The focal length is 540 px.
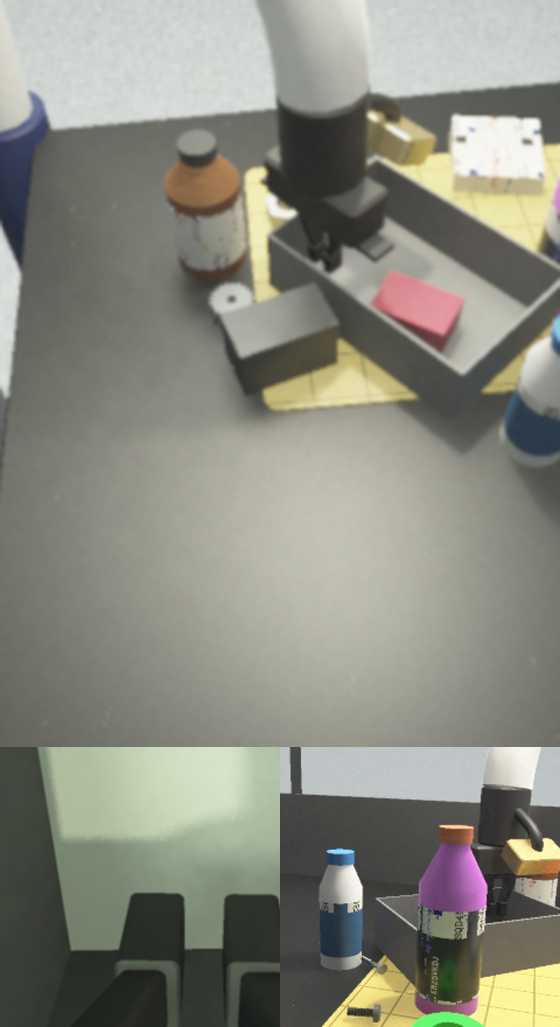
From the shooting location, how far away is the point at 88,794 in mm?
119

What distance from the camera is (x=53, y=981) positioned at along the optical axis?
0.126 metres

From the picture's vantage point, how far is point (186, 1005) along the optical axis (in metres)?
0.123

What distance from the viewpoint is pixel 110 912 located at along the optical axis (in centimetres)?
13.6

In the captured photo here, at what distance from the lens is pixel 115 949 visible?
14.2 centimetres

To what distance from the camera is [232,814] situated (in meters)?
0.118

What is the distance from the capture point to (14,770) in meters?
0.100

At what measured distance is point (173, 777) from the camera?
0.377ft

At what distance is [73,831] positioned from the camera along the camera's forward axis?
124 millimetres
